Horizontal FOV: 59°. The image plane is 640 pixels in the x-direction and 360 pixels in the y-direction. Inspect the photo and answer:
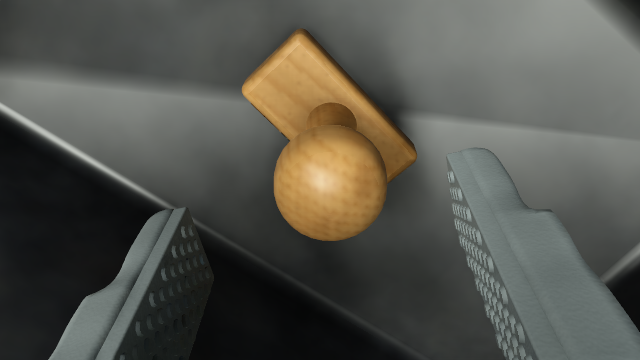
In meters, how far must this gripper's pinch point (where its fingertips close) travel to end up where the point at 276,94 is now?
0.060

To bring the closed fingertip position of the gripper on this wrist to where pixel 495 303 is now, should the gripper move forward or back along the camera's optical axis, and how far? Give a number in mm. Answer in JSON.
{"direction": "back", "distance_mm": 49}

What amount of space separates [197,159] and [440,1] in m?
0.108

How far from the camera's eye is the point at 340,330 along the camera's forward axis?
0.819 ft

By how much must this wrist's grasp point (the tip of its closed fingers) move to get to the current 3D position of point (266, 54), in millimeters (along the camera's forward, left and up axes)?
(59, 20, 52)

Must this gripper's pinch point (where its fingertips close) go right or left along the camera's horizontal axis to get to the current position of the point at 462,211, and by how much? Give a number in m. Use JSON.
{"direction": "right", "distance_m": 0.028}

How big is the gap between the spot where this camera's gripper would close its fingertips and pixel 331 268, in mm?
103

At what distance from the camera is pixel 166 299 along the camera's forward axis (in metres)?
0.114

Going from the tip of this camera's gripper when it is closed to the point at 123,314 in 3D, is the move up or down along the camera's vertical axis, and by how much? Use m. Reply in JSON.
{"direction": "down", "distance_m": 0.018}

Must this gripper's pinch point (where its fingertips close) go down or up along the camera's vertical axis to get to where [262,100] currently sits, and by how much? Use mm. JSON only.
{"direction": "up", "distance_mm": 33}

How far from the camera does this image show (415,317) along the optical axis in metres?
0.255

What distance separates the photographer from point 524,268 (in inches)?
3.42

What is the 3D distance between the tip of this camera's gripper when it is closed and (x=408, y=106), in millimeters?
81

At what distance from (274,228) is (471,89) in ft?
0.315

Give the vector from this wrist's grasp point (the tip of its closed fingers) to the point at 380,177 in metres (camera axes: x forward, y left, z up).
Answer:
(0.002, -0.015, 0.007)

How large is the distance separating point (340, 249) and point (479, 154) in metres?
0.123

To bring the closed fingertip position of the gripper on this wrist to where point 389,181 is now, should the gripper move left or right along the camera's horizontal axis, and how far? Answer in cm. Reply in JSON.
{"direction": "right", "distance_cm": 2.4}

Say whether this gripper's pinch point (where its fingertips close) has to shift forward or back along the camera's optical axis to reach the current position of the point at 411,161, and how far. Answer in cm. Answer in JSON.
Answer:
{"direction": "forward", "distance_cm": 5.6}

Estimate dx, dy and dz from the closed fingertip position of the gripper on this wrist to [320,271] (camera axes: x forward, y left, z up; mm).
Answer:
(99, 1, -33)

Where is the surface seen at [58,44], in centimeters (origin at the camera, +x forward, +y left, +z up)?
(20.5, 9.5, 4.9)
